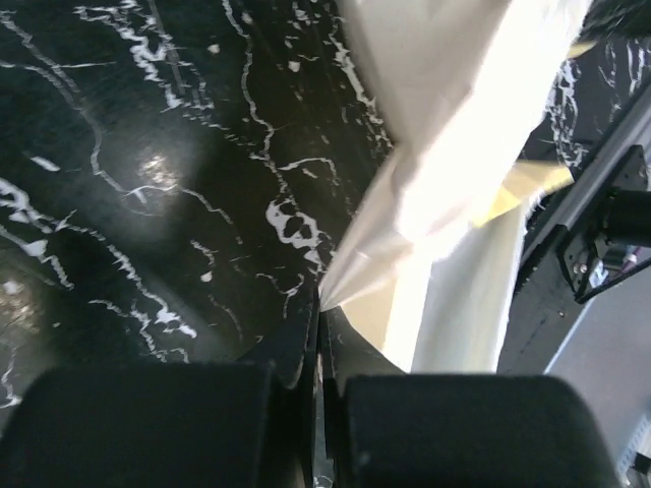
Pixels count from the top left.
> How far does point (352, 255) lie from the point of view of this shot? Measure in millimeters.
approximately 121 mm
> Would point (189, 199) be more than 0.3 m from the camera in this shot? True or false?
false
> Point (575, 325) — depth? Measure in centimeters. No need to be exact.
approximately 47 cm
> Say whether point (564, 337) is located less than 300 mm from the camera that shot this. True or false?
false
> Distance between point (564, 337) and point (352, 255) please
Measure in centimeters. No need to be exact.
approximately 45 cm
